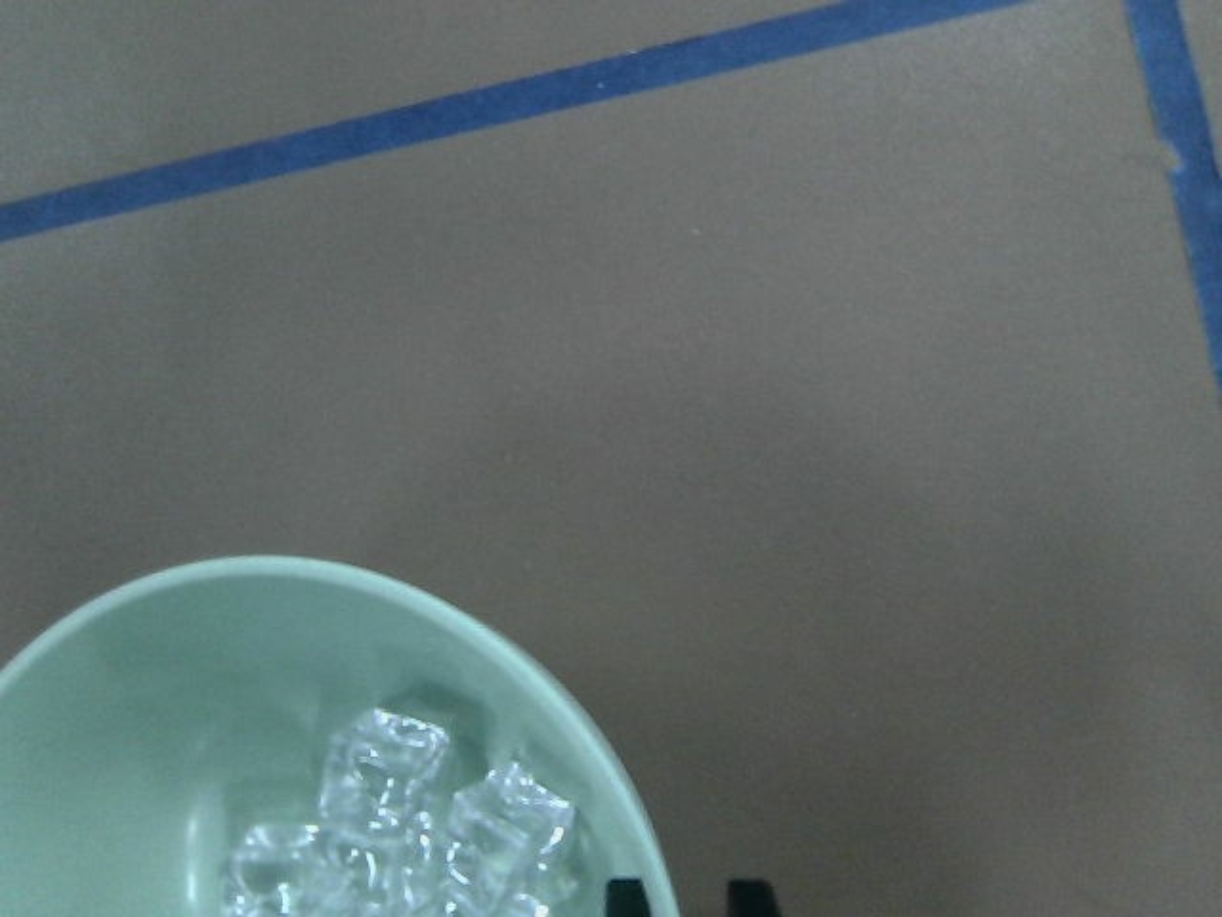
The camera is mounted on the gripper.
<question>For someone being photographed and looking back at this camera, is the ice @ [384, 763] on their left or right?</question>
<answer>right</answer>
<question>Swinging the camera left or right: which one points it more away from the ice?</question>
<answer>right</answer>
